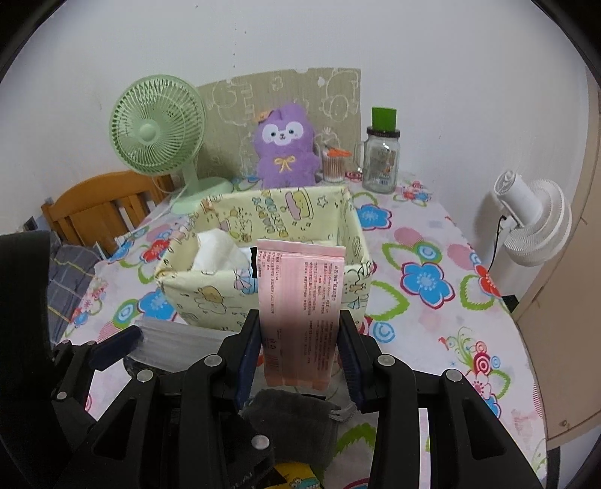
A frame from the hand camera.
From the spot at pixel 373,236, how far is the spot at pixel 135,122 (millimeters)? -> 480 millimeters
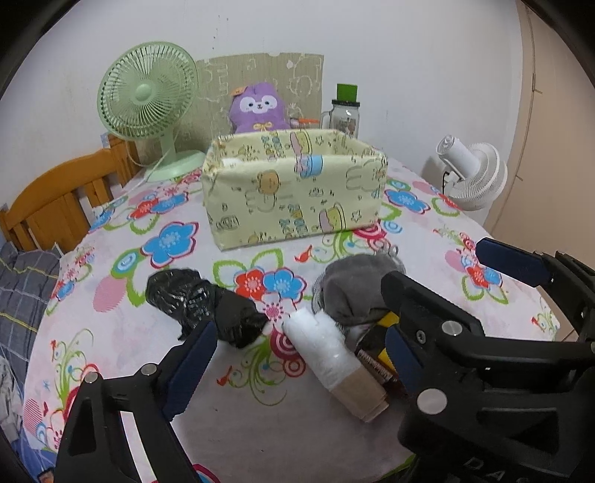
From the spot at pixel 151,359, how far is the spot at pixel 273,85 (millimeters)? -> 659 millimeters
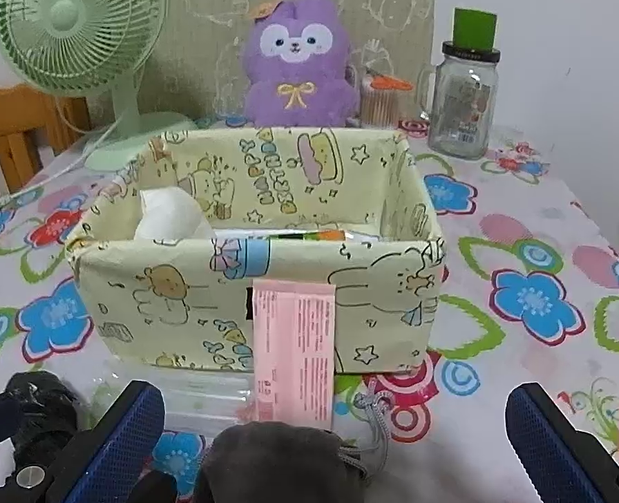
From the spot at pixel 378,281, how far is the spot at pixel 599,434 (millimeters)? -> 171 millimeters
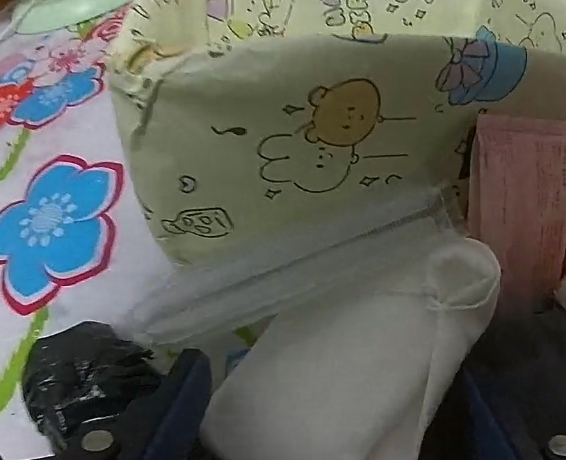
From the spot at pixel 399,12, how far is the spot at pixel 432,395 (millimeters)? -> 224 millimeters
